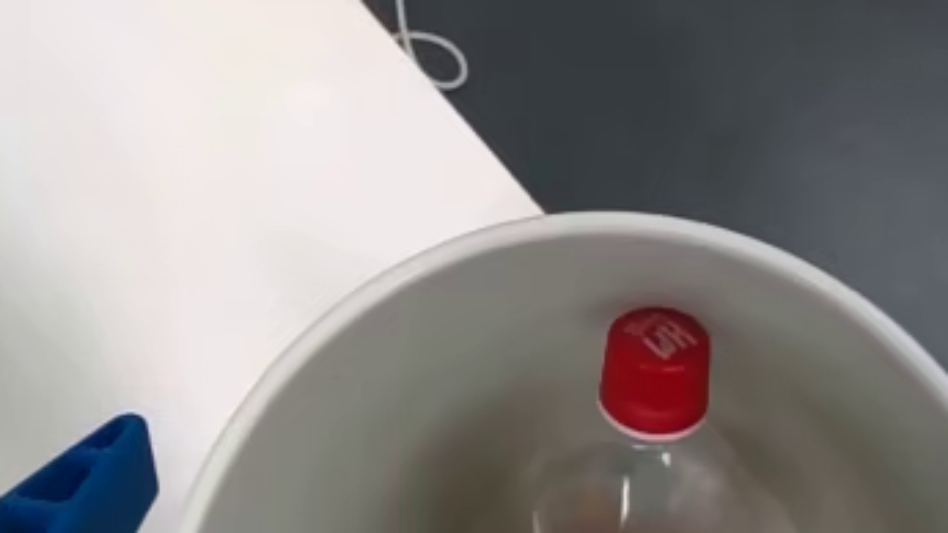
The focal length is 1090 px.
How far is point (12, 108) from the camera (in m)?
0.58
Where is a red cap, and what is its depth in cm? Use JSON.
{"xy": [658, 375], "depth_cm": 30.6}
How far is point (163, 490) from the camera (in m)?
0.49
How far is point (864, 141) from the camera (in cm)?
129.1
